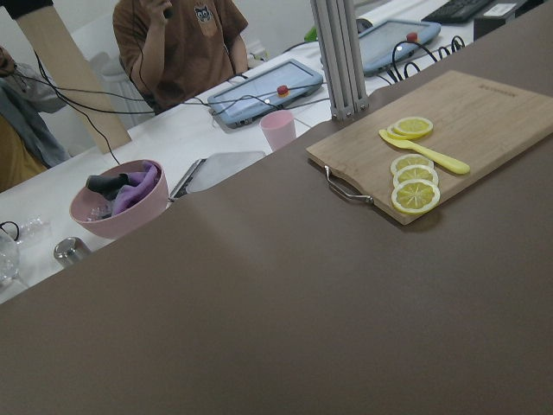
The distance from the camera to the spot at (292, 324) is 45 cm.
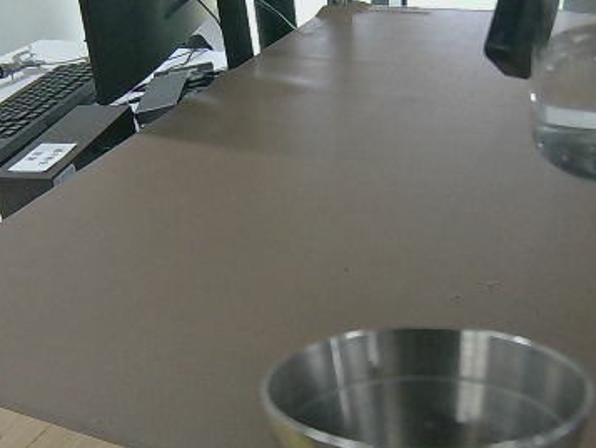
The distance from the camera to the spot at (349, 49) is 113 cm.
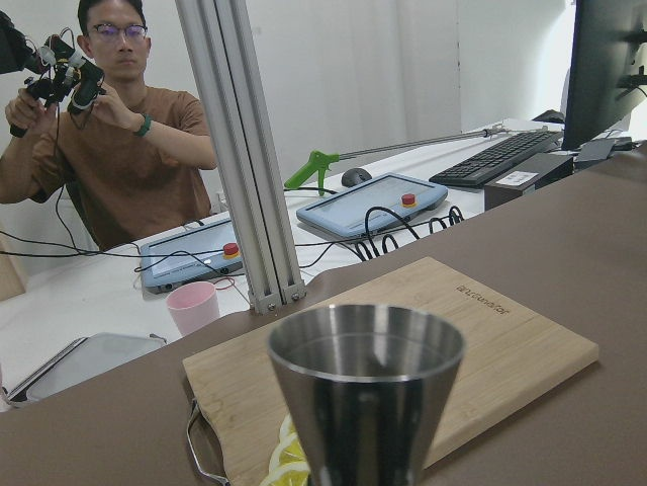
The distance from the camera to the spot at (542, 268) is 58 cm.
